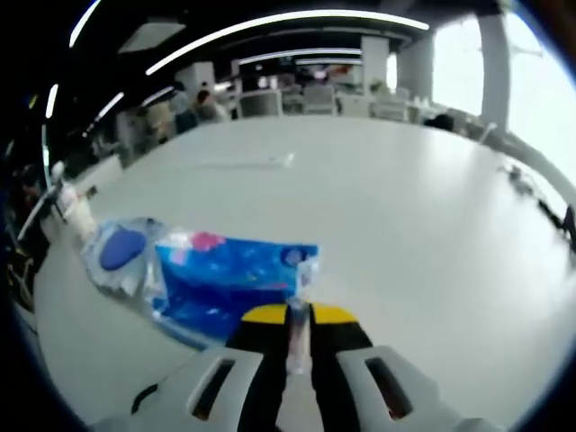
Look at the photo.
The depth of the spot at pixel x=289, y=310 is 9.8 centimeters.
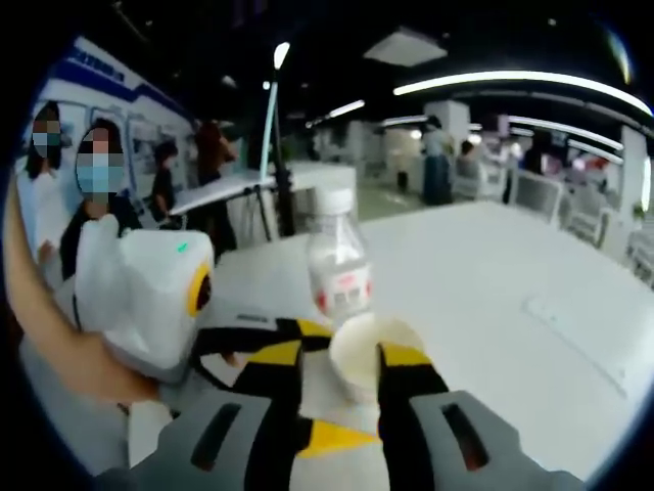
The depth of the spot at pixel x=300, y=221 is 213.7 centimeters.
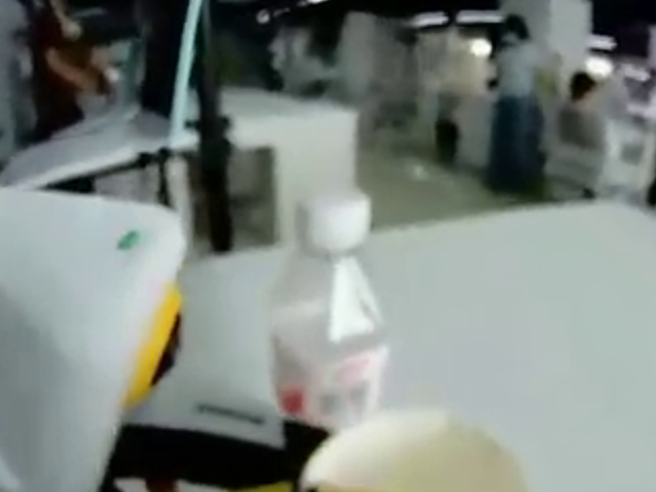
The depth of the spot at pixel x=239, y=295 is 44.7 centimeters.
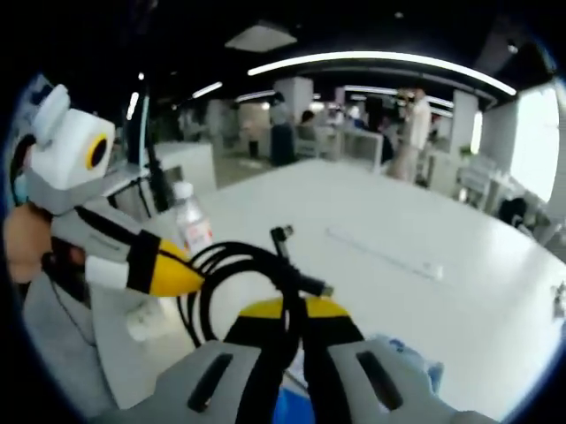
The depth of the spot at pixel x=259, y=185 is 71.5 centimeters.
